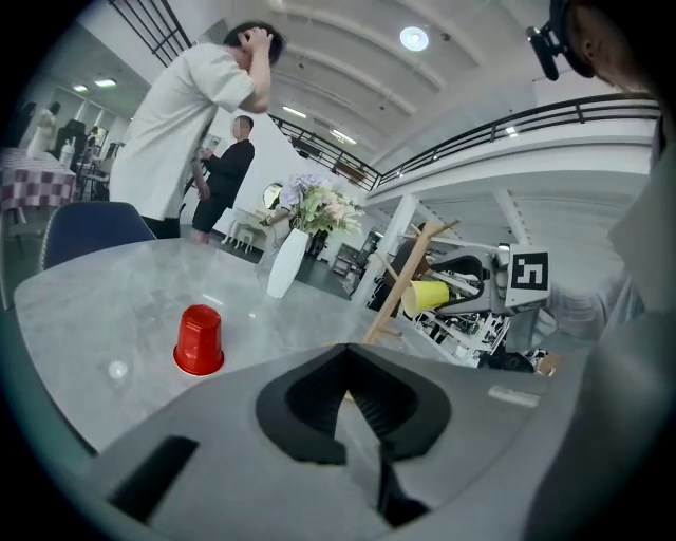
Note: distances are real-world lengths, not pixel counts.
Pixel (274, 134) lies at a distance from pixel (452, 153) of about 3.4 m.
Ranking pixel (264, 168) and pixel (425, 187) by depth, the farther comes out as pixel (264, 168).
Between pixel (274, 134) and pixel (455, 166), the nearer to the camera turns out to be pixel (455, 166).
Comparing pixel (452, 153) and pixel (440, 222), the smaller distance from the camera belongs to pixel (452, 153).
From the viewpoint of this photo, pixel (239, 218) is 2.7 m away.
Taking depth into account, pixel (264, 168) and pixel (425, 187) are 3.0 m apart.
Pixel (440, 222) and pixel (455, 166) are 1.9 m apart.
